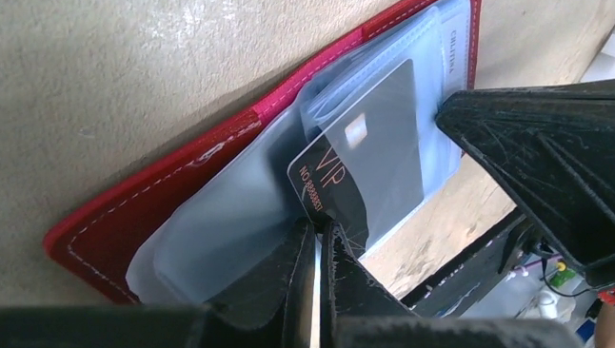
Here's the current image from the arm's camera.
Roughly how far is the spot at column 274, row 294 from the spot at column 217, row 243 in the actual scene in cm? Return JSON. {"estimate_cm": 4.3}
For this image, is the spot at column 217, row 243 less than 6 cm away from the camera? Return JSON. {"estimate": false}
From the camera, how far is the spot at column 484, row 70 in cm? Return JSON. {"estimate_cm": 18.9}
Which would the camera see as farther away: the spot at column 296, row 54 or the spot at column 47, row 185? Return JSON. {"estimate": "spot at column 296, row 54"}
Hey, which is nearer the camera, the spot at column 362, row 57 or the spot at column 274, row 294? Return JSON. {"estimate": "spot at column 274, row 294"}
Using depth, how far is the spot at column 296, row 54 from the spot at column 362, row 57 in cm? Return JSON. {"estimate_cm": 2.1}
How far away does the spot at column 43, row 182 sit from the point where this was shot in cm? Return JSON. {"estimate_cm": 9.3}
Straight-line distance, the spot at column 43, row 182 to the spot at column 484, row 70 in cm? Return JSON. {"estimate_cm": 18.0}
